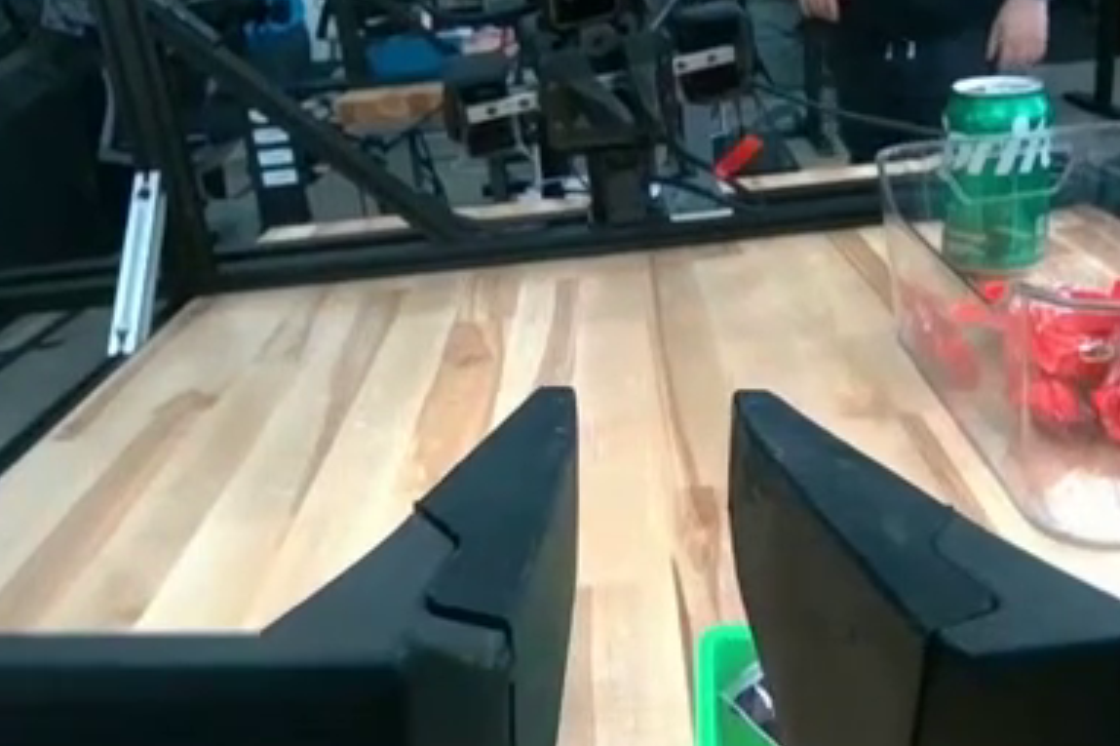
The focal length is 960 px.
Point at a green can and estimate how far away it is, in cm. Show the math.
Position in the image: (1001, 171)
Endpoints: (997, 77), (997, 273)
Size in pixels = 273 − 77 = 196 px
Physical size ≈ 12.4 cm
Distance from the camera = focal length × physical size / size in pixels = 960 × 12.4 / 196 = 60.7 cm
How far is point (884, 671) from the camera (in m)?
0.07
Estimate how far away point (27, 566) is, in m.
0.44
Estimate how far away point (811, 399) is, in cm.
50.2
